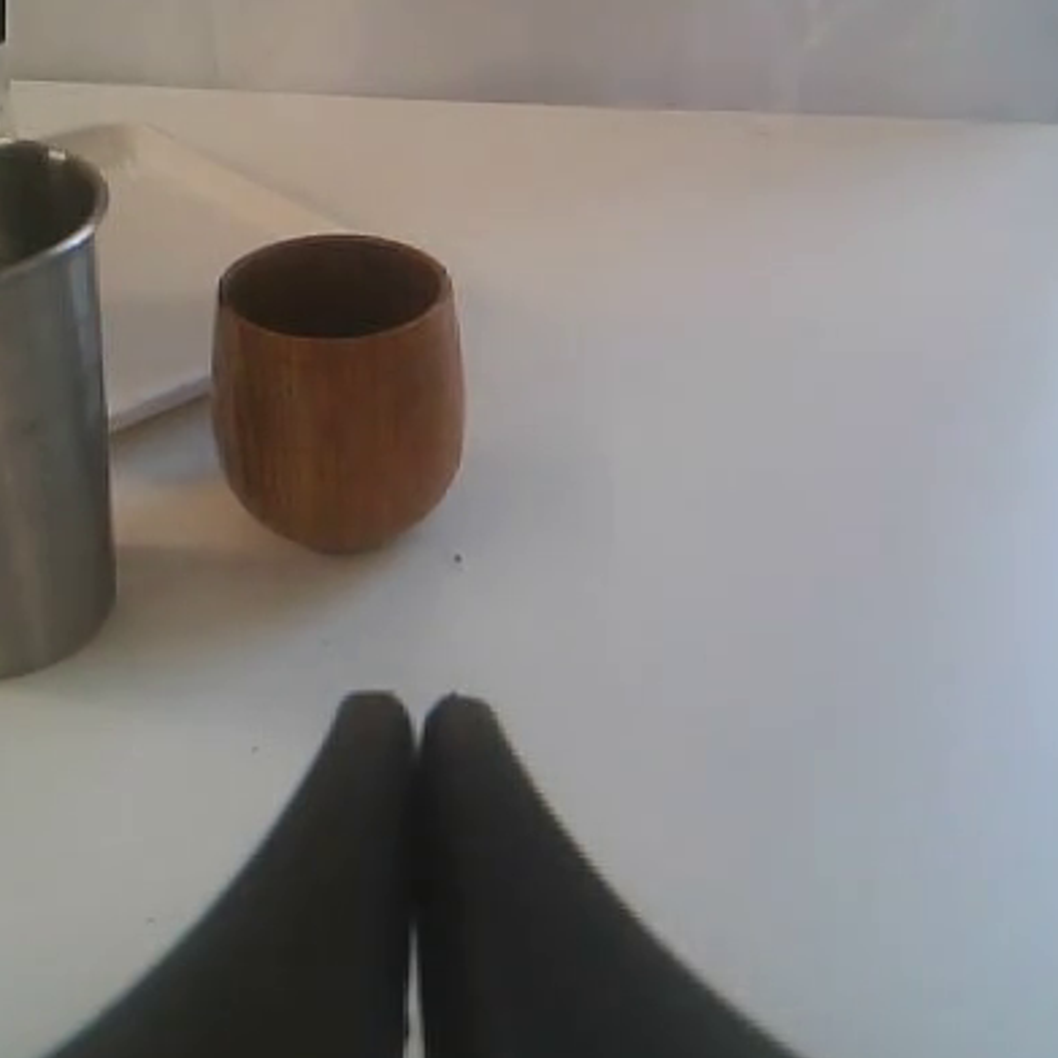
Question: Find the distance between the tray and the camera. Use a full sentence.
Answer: Relative to the camera, the tray sits at a depth of 59.9 centimeters.

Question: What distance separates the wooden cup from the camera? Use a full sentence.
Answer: The picture puts the wooden cup at a depth of 34.4 centimeters.

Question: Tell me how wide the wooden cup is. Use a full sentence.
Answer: The physical width of the wooden cup comes out to 6.9 centimeters.

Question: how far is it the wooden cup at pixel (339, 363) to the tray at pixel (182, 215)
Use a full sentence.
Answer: The segment joining the wooden cup at pixel (339, 363) and the tray at pixel (182, 215) has a length of 28.2 centimeters.

